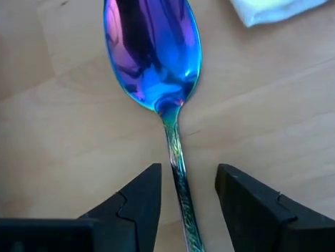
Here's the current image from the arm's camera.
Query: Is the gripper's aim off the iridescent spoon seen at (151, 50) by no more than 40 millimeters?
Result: No
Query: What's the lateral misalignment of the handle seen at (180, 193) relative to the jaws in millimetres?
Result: 3 millimeters to the left
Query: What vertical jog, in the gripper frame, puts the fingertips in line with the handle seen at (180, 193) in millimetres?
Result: 6 millimeters down
